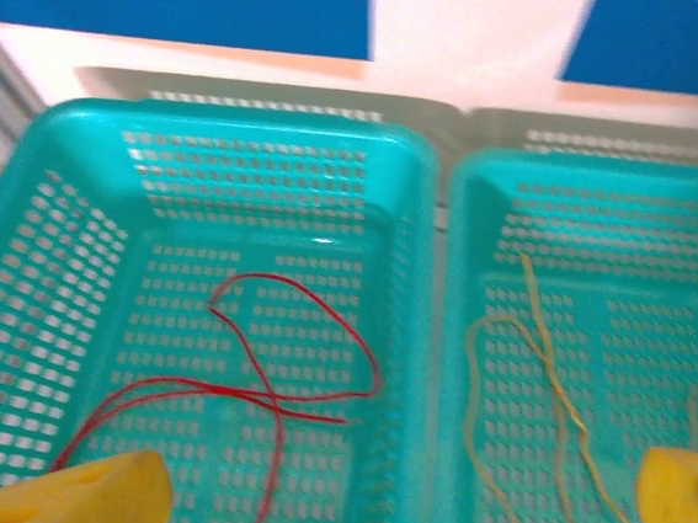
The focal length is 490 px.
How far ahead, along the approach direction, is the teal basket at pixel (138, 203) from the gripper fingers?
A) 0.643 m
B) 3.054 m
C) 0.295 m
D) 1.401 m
C
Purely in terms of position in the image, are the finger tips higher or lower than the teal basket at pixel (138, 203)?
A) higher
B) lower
B
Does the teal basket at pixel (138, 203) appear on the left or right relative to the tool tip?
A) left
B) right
A
